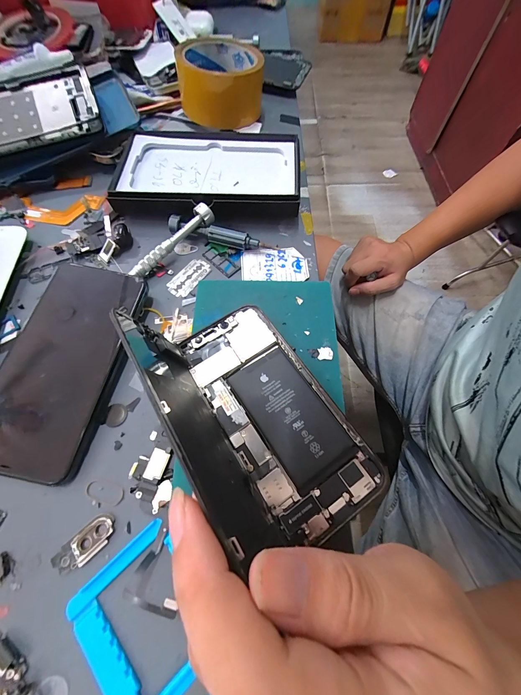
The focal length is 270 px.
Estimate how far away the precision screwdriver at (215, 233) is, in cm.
24.8
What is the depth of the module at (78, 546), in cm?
16.0
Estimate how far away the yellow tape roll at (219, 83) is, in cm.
32.1
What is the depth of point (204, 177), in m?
0.26
